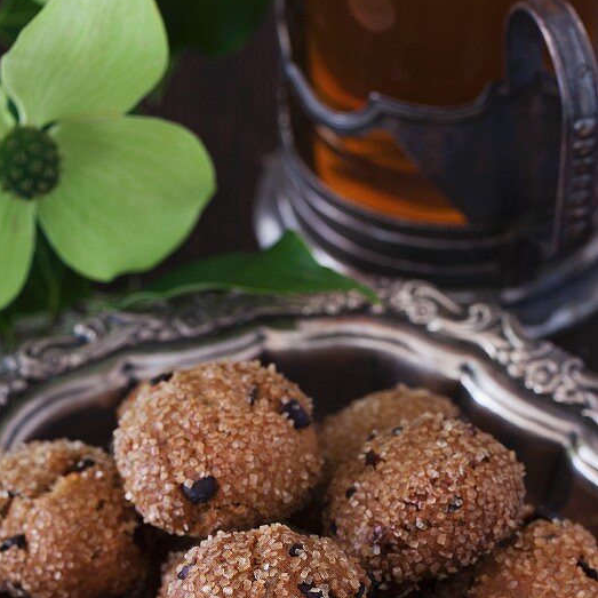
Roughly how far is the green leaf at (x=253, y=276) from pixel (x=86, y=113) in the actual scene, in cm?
Close to 5.8 cm.
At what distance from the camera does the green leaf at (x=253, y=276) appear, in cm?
Depth: 46.0 cm.
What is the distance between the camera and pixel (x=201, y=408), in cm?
Estimated at 38.5 cm.
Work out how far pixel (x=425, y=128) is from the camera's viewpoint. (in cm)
Its depth is about 44.7 cm.
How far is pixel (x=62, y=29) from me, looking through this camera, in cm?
Roughly 40.7 cm from the viewpoint.
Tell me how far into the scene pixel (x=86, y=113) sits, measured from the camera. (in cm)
Its depth is about 42.7 cm.
